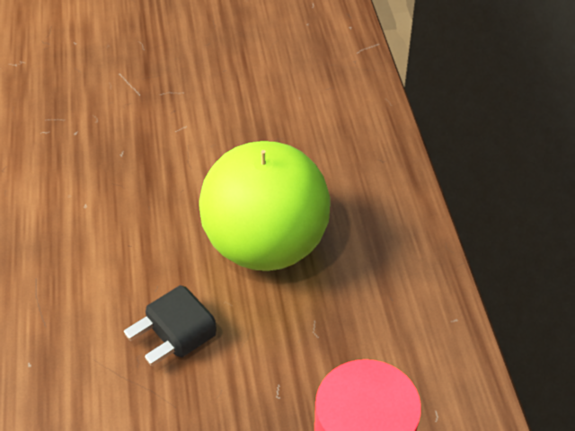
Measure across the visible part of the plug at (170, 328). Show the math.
True span ≈ 3.7 cm
Opposite edges: (153, 302), (188, 353)
Span in pixels = sqrt((188 - 153)^2 + (353 - 302)^2) = 62 px
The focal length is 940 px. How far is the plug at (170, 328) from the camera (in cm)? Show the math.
Distance = focal length * true span / span in pixels = 940 * 3.7 / 62 = 56.1 cm
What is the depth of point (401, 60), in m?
2.094
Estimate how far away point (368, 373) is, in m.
0.277
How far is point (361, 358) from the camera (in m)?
0.550
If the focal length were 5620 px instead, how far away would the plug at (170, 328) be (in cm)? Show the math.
Distance = focal length * true span / span in pixels = 5620 * 3.7 / 62 = 335.4 cm
